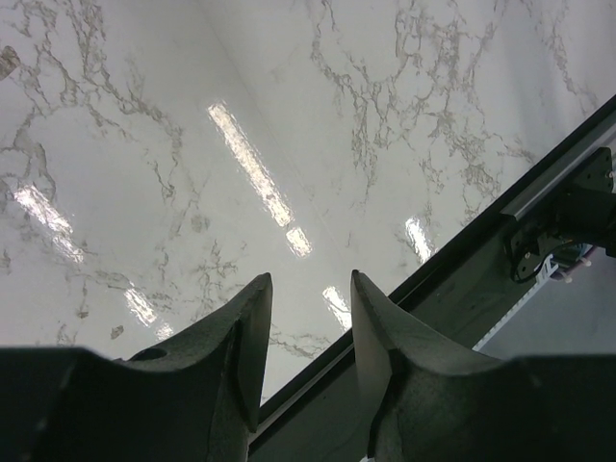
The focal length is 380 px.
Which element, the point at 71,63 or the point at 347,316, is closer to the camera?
the point at 71,63

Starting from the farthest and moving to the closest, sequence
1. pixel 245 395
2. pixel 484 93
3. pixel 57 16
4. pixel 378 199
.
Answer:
pixel 484 93, pixel 378 199, pixel 57 16, pixel 245 395

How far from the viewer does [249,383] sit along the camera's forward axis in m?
0.098

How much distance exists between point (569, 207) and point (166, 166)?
0.435 m

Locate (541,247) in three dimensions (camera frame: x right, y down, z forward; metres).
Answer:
(0.270, 0.018, 0.444)

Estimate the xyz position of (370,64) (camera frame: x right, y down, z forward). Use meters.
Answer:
(0.044, -0.132, 0.294)

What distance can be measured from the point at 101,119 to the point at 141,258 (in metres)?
0.090

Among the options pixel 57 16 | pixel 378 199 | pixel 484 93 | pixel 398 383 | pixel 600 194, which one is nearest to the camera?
pixel 398 383

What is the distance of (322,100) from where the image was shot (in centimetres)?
28.4

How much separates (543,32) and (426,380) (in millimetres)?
449

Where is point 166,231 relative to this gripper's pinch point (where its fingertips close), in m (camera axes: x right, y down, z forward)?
(-0.098, -0.019, 0.105)

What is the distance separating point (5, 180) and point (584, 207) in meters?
0.522

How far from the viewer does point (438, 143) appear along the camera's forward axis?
348 millimetres

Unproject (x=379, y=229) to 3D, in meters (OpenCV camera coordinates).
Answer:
(0.060, -0.003, 0.342)

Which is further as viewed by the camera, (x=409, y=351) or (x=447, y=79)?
(x=447, y=79)

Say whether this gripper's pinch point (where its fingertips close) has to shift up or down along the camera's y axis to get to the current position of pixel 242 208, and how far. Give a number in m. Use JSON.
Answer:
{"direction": "up", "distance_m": 0.036}

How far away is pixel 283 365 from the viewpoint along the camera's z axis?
330 millimetres

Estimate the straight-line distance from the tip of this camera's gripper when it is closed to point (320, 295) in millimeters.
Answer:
184

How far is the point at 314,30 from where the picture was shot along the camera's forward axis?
26.6 cm

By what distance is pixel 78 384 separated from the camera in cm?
3.4

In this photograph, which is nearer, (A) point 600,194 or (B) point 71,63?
(B) point 71,63

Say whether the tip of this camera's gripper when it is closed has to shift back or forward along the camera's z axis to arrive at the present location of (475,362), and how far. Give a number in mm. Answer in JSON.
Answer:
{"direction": "back", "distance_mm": 86}

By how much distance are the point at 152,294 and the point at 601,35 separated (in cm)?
53.3

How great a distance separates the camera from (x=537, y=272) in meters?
0.427

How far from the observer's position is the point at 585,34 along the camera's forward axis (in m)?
0.407

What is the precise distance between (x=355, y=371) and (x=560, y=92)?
1.229 feet

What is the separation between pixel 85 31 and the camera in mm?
207
